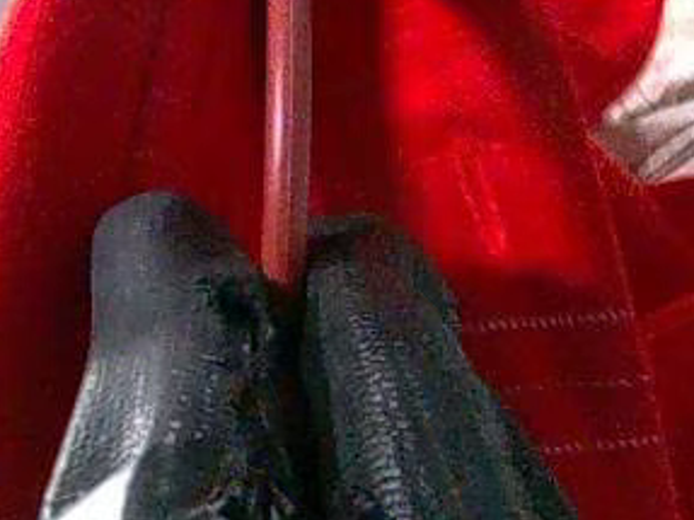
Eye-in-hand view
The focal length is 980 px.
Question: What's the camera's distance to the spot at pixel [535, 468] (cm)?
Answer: 6.6 centimetres.

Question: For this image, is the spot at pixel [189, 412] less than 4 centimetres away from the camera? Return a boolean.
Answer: False

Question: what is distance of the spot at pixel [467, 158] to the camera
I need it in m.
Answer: 0.128 metres.

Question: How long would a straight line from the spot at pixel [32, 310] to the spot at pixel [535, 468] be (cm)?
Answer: 4.8 centimetres.

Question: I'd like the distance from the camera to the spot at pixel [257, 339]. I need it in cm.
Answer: 6.9 centimetres.

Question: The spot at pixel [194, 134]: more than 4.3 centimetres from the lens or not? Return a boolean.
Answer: True

